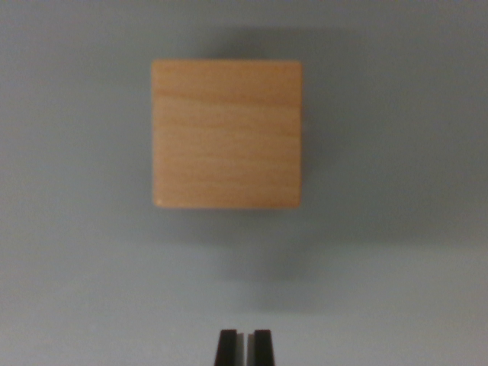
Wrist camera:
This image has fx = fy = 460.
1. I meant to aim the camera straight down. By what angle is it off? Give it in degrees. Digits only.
3
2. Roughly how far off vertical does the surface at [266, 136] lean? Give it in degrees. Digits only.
88
